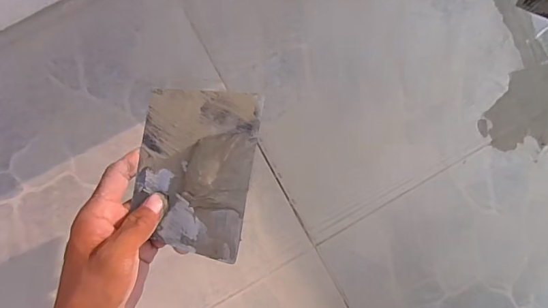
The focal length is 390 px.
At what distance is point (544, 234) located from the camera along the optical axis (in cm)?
56.0

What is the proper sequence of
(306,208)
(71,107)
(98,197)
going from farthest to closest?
1. (306,208)
2. (71,107)
3. (98,197)

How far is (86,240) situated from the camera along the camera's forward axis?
11.27 inches

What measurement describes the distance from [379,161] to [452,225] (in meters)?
0.139

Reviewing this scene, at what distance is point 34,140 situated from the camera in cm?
45.7

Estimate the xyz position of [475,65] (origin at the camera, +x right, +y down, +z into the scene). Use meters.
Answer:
(0.277, -0.121, 0.540)

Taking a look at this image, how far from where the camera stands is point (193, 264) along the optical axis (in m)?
0.492

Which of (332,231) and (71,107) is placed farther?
(332,231)

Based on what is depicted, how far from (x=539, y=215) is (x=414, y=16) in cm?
33.4

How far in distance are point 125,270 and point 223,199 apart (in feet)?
0.291

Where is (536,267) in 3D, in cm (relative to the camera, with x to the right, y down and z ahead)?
(37.3, 16.1, 55.9)

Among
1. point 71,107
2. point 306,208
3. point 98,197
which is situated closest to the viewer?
point 98,197

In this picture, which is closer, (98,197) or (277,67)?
(98,197)

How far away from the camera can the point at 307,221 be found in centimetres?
52.0

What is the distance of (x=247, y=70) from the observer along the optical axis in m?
0.495

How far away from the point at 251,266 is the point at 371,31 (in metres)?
0.343

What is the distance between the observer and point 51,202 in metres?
0.460

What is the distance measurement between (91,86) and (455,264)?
530 mm

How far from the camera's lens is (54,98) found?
1.507 ft

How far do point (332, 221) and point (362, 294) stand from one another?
0.361ft

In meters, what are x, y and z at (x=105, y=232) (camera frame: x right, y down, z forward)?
(-0.127, 0.060, 0.298)

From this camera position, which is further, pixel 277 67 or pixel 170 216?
pixel 277 67

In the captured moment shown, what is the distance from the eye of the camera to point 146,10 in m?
0.470
